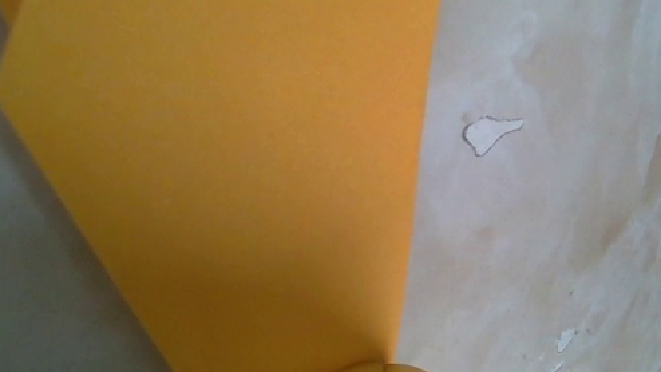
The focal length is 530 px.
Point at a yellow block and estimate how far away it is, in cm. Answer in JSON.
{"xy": [213, 80], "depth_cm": 5.9}
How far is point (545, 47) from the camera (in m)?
0.10
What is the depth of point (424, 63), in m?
0.08
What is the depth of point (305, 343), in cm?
7.8
